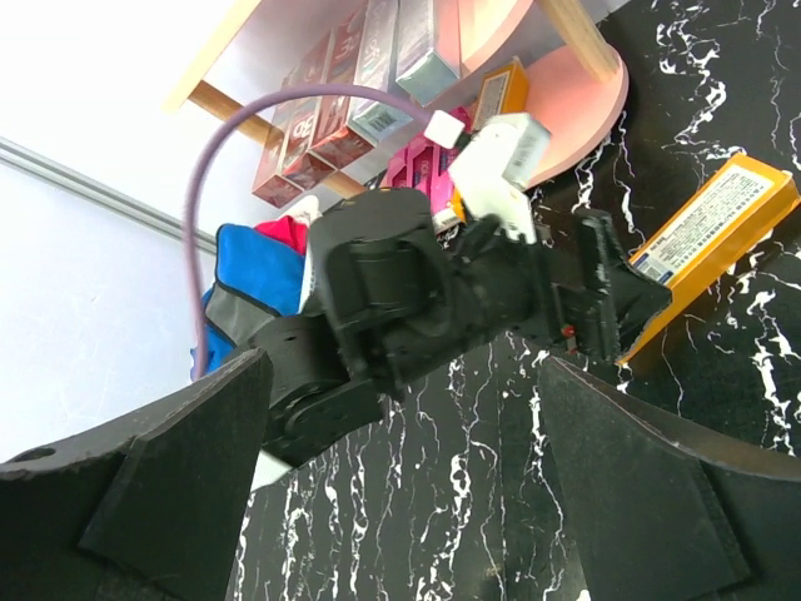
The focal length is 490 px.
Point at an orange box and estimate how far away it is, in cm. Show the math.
Location: (749, 194)
Endpoints: (665, 225), (715, 280)
Size in pixels = sqrt((715 - 665)^2 + (280 - 225)^2) = 74 px
Actual size ≈ 5.9 cm
Depth = focal length * actual size / size in pixels = 490 * 5.9 / 74 = 39.1 cm
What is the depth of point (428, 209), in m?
0.25
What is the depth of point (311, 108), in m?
0.54
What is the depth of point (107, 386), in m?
0.83
